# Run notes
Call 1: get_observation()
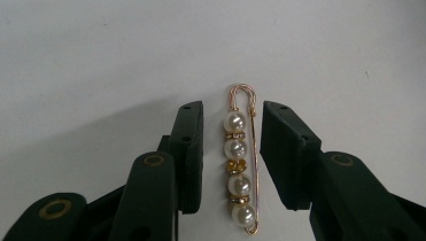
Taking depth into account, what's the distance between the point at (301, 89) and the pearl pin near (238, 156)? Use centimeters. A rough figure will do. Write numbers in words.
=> Six centimetres.
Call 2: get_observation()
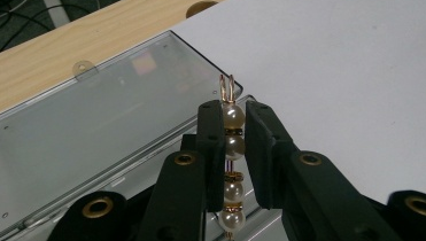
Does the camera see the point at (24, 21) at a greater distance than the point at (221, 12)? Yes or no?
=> Yes.
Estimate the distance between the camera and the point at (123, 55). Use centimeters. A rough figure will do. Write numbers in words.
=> Twenty-three centimetres.
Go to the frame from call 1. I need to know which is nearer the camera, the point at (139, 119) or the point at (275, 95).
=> The point at (139, 119).
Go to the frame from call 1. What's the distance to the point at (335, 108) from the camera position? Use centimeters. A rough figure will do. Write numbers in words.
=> Sixteen centimetres.
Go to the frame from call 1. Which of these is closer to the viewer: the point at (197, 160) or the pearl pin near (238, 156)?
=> The point at (197, 160).
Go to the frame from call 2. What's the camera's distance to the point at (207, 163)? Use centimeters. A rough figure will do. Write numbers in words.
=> Eight centimetres.
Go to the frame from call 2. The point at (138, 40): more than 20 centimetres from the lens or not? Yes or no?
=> Yes.
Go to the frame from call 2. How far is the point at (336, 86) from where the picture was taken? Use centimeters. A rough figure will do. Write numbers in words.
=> Twenty-two centimetres.
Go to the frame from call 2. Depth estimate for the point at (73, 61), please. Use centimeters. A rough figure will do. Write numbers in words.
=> Twenty-four centimetres.
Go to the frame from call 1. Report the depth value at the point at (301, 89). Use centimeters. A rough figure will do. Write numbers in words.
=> Fifteen centimetres.
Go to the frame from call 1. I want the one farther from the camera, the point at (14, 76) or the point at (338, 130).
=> The point at (338, 130).
